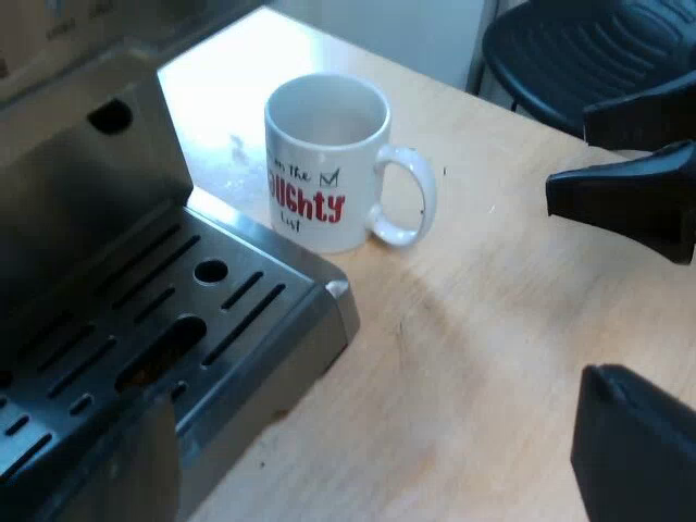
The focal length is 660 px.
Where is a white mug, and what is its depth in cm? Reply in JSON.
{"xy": [326, 164], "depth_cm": 39.9}
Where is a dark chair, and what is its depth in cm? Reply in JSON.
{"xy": [566, 45], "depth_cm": 103.2}
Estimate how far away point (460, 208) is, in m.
0.505
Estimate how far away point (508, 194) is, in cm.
52.0
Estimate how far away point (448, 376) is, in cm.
40.5
